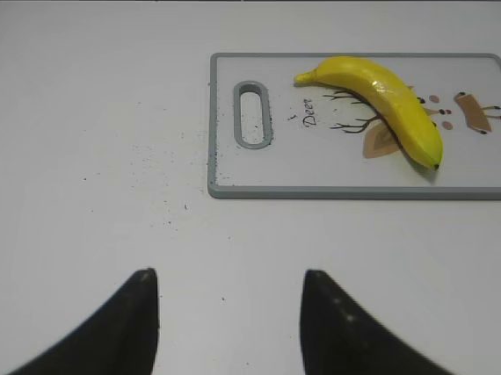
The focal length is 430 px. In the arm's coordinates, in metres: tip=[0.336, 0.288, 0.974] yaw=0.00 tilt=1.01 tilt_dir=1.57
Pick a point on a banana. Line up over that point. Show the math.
Banana: at (357, 75)
Going straight down, the gripper lands: below the picture
Offset right in the picture ≈ 0.145 m
Offset up in the picture ≈ 0.345 m
Picture right, in the arm's axes = (cos(yaw), sin(yaw)) = (cos(0.00), sin(0.00)) = (1.000, 0.000)
Picture up, in the arm's axes = (-sin(yaw), cos(yaw)) = (0.000, 1.000)
Move = offset right × picture right + offset up × picture up = 0.145 × (1.000, 0.000) + 0.345 × (0.000, 1.000) = (0.145, 0.345) m
Target = tip + move = (0.336, 0.288) + (0.145, 0.345) = (0.481, 0.633) m
Length of the move = √(0.145² + 0.345²) = 0.374 m
Lined up before moving (within 0.02 m)? 0.374 ≥ 0.02, so no
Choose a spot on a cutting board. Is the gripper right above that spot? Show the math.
Cutting board: at (286, 140)
Going straight down, the gripper lands: below the picture
Offset right in the picture ≈ 0.065 m
Offset up in the picture ≈ 0.272 m
Picture right, in the arm's axes = (cos(yaw), sin(yaw)) = (cos(0.00), sin(0.00)) = (1.000, 0.000)
Picture up, in the arm's axes = (-sin(yaw), cos(yaw)) = (0.000, 1.000)
Move = offset right × picture right + offset up × picture up = 0.065 × (1.000, 0.000) + 0.272 × (0.000, 1.000) = (0.065, 0.272) m
Target = tip + move = (0.336, 0.288) + (0.065, 0.272) = (0.401, 0.560) m
Length of the move = √(0.065² + 0.272²) = 0.280 m
Lined up (within 0.02 m)? 0.280 ≥ 0.02, so no
